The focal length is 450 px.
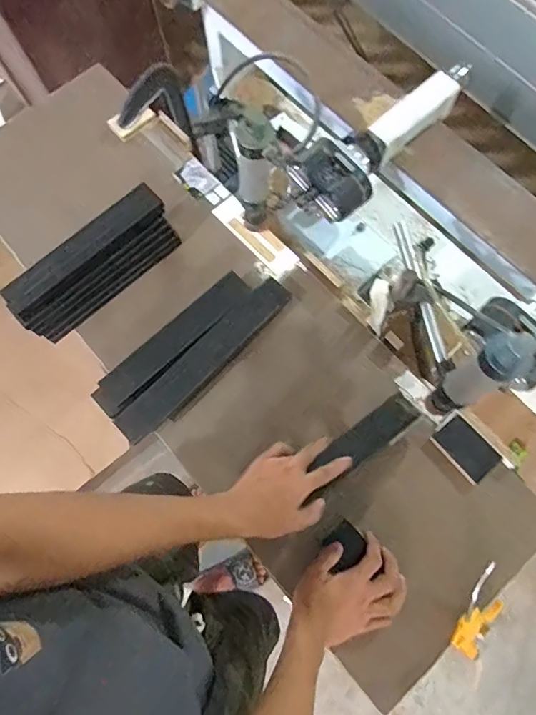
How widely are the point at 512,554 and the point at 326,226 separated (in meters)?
0.64

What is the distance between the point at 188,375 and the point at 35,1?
64.29 inches

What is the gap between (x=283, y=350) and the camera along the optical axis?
0.78m

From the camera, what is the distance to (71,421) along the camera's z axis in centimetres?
154.1

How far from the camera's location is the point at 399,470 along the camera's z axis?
2.350ft

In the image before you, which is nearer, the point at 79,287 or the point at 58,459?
the point at 79,287

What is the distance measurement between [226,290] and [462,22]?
1.27m

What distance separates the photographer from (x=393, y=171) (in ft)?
2.94

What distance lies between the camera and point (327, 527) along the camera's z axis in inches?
27.29

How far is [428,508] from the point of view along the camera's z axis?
0.70 meters

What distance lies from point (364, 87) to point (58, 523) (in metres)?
1.20

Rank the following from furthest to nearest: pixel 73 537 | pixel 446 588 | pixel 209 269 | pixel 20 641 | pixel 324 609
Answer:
1. pixel 209 269
2. pixel 446 588
3. pixel 324 609
4. pixel 73 537
5. pixel 20 641

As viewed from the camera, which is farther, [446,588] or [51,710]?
[446,588]

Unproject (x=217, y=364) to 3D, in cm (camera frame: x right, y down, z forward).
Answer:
(-8.0, 1.1, 71.4)

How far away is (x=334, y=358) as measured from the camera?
2.498 ft

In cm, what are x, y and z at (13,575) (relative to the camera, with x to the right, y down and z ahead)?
(-21.6, 18.5, 38.1)

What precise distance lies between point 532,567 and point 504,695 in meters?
0.37

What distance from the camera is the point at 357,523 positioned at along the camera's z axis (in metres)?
0.70

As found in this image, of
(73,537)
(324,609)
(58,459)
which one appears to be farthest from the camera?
(58,459)

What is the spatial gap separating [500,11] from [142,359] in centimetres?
140.8

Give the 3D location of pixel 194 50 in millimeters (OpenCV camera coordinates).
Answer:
(-243, -1020, 1491)

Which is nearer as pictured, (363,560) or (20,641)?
(20,641)

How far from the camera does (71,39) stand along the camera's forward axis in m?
1.63
